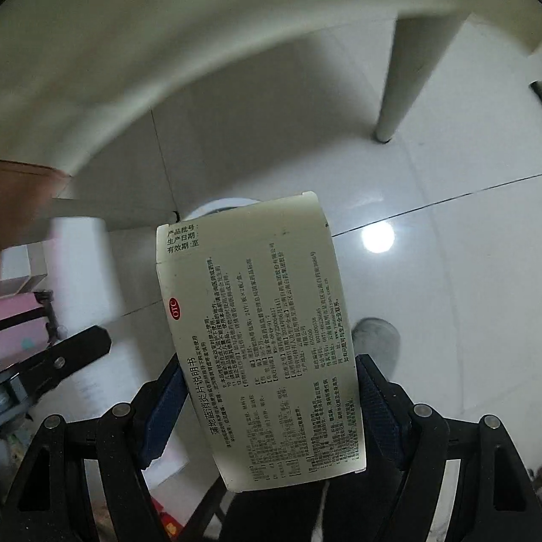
The grey shoe near (374,335) and the cream medicine box near (265,339) sit about 0.488 meters from each other.
From the image, the width of the cream medicine box near (265,339) is estimated at 0.066 meters.
